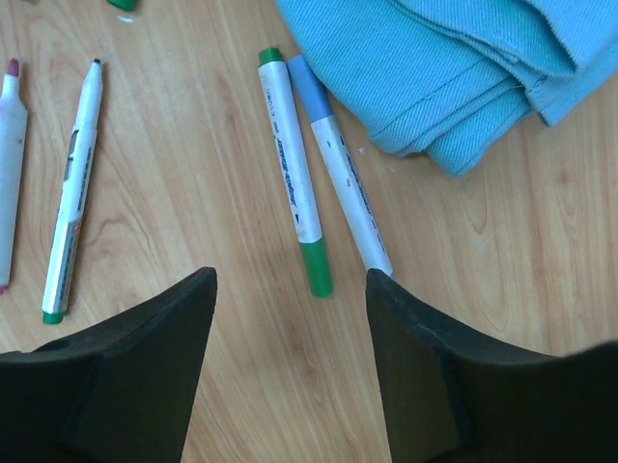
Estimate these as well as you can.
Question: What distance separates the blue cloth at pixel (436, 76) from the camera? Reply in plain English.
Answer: The blue cloth at pixel (436, 76) sits about 0.158 m away.

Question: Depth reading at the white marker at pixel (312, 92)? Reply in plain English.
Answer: The white marker at pixel (312, 92) sits about 0.172 m away.

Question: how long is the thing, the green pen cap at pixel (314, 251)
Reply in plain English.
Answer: I'd say 0.029 m.

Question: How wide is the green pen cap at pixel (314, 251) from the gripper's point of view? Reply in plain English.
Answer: Best guess: 0.012 m.

